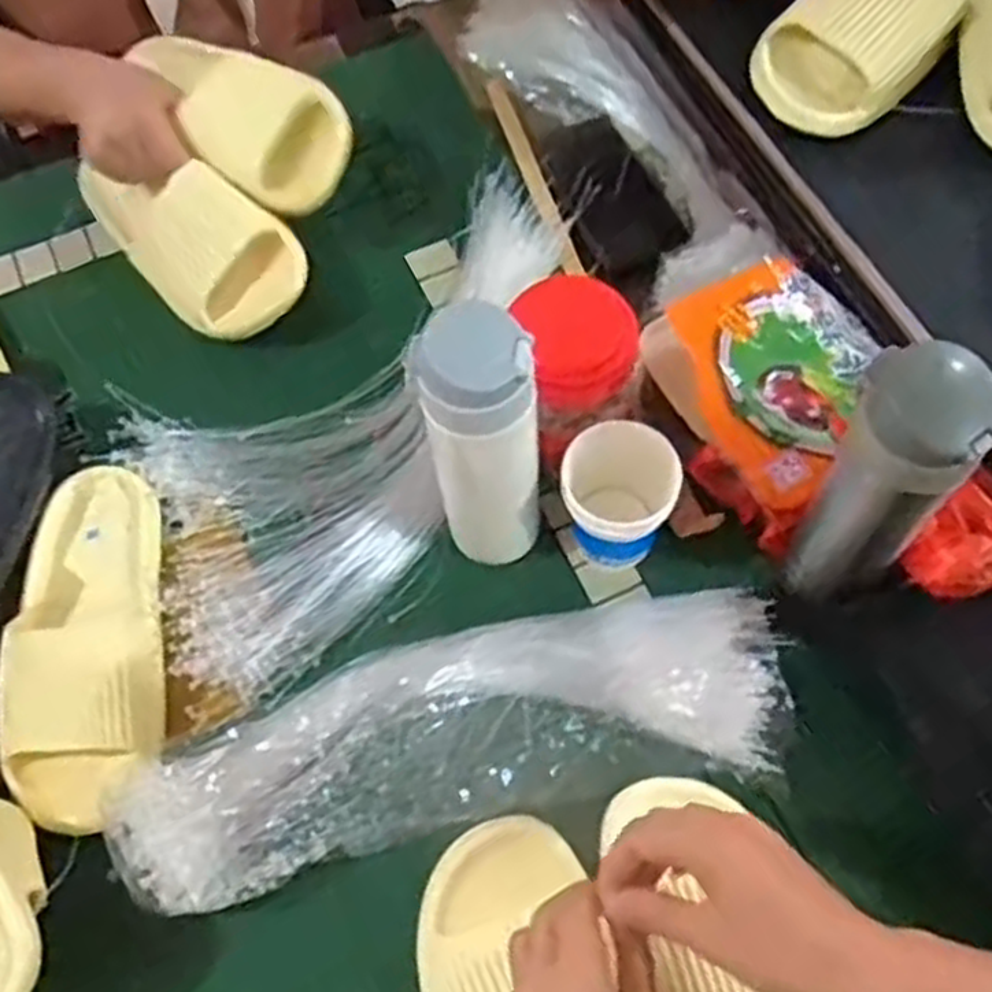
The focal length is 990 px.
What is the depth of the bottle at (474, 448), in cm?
59.6
